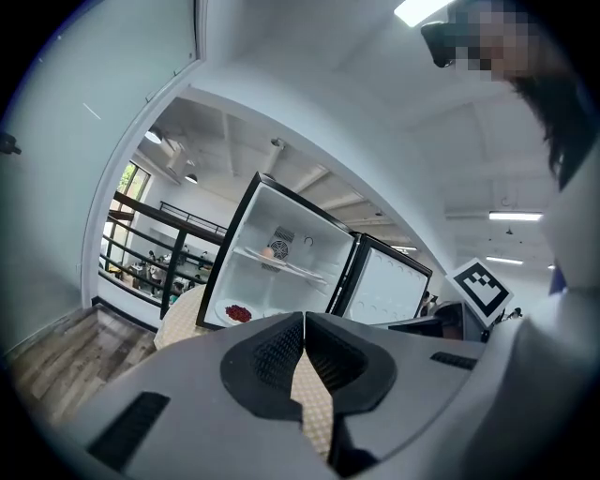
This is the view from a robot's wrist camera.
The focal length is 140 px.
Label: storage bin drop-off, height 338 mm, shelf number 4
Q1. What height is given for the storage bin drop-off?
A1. The height given is 338 mm.

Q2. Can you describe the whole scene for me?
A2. A gripper with dark textured fingertips points toward a small open fridge with a white interior, which holds a shelf and a red item at the bottom. Around it is a bright indoor space with a white ceiling, strip lights, a dark railing and a wood-look floor. A person with a blurred face is partly visible at the upper right, and a black-and-white square marker stands at the right.

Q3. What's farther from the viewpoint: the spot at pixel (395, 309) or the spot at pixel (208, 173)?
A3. spot at pixel (208, 173)

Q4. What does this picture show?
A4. It shows a wide-angle view from a gripper facing a small open fridge in a bright room with a railing behind it.

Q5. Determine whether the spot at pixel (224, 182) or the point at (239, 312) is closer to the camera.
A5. point at (239, 312)

